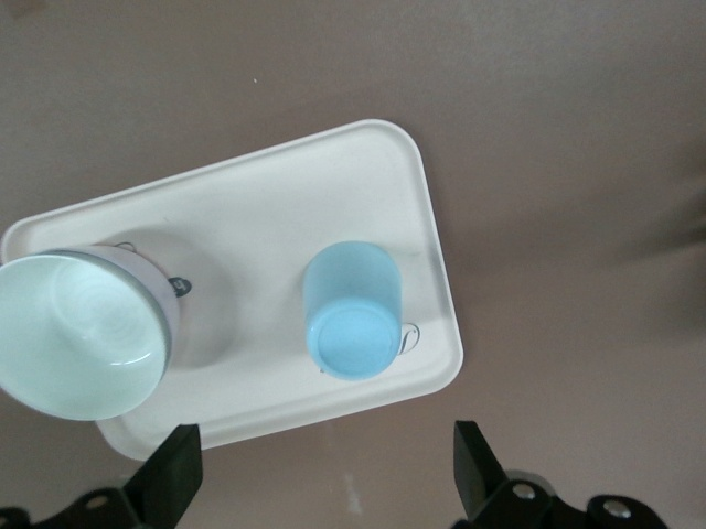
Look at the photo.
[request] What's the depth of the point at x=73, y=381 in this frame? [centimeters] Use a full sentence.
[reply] The point at x=73, y=381 sits 30.5 centimeters from the camera.
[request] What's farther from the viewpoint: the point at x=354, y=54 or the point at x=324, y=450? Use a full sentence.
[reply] Of the point at x=354, y=54 and the point at x=324, y=450, the camera is farther from the point at x=324, y=450.
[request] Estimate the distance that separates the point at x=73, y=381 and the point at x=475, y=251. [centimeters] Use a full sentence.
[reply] The 3D distance between the point at x=73, y=381 and the point at x=475, y=251 comes to 30.9 centimeters.
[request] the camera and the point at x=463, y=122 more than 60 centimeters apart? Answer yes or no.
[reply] no
